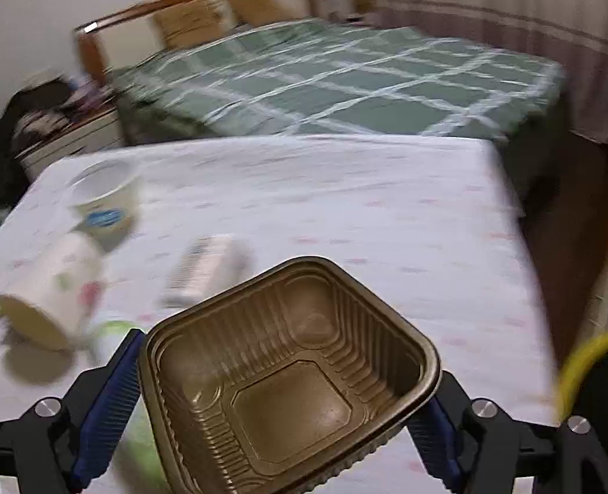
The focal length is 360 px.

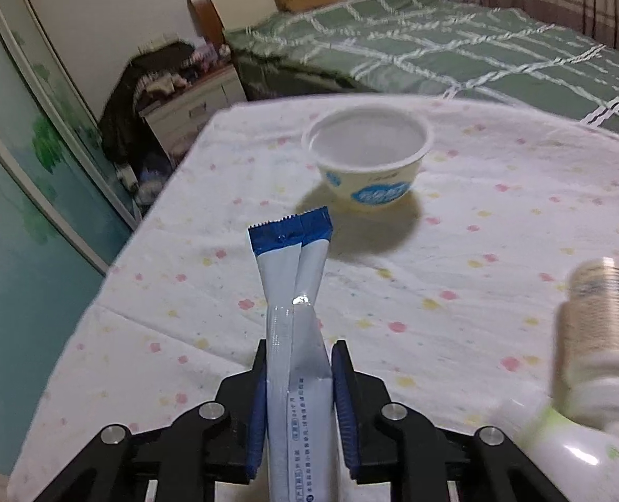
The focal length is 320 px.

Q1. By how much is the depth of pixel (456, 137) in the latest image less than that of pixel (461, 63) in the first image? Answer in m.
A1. 1.09m

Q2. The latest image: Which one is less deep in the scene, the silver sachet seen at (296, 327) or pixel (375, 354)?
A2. the silver sachet seen at (296, 327)

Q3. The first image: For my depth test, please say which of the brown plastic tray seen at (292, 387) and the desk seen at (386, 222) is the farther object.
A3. the desk

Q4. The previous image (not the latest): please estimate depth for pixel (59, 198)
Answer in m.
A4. 0.41m

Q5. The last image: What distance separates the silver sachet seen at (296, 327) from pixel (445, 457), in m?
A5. 0.07m

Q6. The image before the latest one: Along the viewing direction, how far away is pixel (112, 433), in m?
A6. 0.08m

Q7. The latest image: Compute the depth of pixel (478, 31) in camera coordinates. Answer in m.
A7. 1.11m

